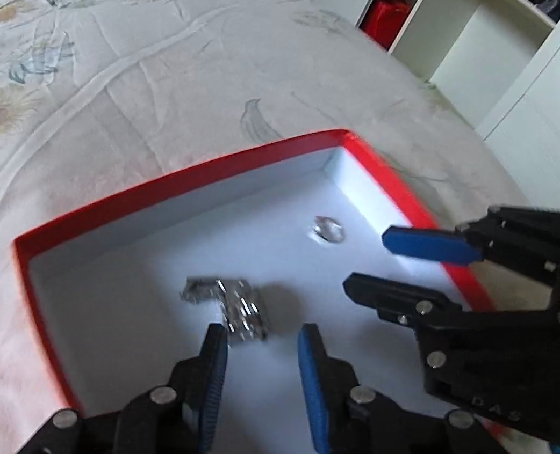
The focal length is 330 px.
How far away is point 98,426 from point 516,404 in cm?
12.4

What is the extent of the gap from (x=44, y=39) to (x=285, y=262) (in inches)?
12.47

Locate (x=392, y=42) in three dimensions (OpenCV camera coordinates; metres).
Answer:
(0.530, -0.864, 1.306)

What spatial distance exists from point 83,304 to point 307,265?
120 mm

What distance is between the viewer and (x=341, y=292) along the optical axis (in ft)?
0.602

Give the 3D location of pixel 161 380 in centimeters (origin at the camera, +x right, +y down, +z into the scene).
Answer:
(-5.0, 6.5, 12.4)

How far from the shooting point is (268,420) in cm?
13.0

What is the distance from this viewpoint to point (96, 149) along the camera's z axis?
17.3cm

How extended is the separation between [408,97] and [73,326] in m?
0.378

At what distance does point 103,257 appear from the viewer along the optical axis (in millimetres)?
140

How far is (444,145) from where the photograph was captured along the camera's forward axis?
30.9 centimetres

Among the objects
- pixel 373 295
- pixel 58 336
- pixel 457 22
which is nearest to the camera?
pixel 58 336

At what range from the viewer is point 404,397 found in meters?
0.157

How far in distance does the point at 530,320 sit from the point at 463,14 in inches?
67.40

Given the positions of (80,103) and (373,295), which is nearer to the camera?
(373,295)

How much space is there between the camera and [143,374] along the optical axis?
12.2 cm

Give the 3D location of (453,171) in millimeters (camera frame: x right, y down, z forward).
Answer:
(170, -56, 288)

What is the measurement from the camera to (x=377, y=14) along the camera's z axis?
1.201 m

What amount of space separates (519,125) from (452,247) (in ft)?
3.446

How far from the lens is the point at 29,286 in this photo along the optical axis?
0.307 ft

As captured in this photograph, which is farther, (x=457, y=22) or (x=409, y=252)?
(x=457, y=22)

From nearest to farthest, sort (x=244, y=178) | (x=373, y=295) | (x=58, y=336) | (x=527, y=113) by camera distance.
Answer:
(x=58, y=336) < (x=373, y=295) < (x=244, y=178) < (x=527, y=113)

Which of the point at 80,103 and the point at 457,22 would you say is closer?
the point at 80,103
